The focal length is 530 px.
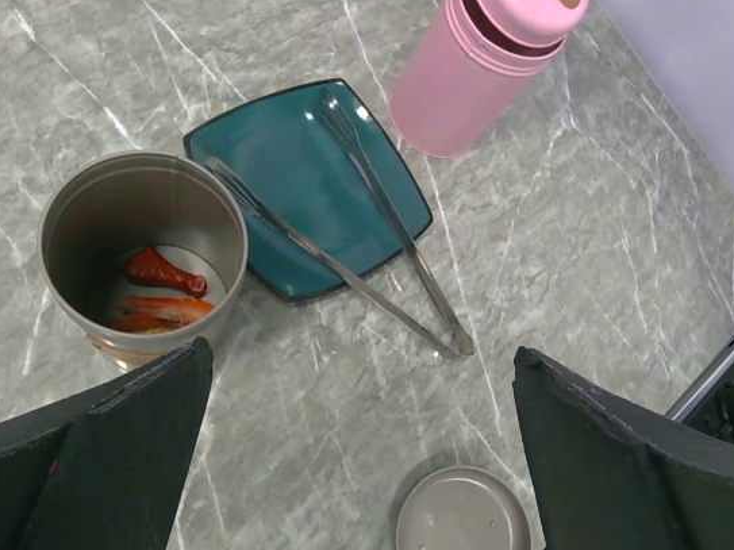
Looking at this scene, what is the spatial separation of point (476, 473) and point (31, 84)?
501mm

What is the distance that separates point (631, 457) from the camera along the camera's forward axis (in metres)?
0.077

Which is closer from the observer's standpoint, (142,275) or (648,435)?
(648,435)

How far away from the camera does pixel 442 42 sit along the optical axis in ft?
1.455

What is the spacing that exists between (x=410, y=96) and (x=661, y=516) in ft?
1.601

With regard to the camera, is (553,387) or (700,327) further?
(700,327)

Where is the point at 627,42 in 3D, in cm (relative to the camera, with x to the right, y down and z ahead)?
(35.9, -32.0, 72.3)

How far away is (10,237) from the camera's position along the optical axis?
40.5cm

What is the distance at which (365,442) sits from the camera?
44.1 cm

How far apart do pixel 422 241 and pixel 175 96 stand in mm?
262

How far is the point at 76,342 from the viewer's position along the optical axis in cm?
39.6

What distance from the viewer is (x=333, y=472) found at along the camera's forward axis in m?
0.426

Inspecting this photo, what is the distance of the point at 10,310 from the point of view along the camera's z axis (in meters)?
0.390

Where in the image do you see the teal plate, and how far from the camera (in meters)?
(281,149), 0.482 meters

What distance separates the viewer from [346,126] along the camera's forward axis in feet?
1.665

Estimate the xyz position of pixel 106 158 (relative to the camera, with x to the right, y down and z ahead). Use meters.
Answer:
(-0.141, -0.063, 0.292)

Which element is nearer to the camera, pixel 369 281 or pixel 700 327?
pixel 369 281

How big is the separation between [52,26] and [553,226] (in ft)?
1.688
